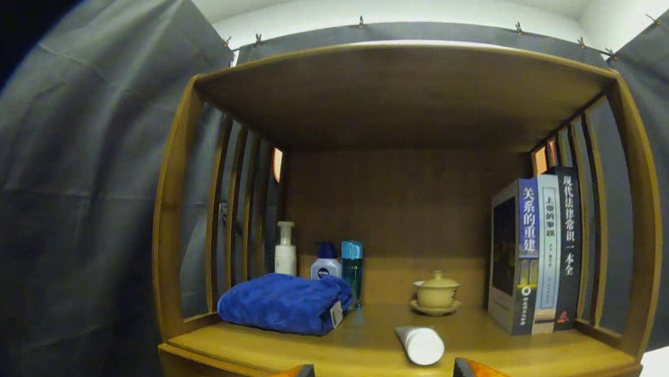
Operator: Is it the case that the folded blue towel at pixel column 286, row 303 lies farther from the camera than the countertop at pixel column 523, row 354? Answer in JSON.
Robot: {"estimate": true}
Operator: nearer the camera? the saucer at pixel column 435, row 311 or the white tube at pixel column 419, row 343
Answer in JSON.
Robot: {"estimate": "white tube"}
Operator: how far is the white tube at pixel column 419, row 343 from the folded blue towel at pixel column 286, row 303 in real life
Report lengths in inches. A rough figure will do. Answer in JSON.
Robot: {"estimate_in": 8}
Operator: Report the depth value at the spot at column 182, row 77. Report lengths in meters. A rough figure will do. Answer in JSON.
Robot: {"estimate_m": 1.11}
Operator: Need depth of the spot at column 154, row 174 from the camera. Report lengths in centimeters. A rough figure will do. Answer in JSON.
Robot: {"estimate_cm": 94}
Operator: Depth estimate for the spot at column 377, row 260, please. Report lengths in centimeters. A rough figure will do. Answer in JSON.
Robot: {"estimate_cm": 62}
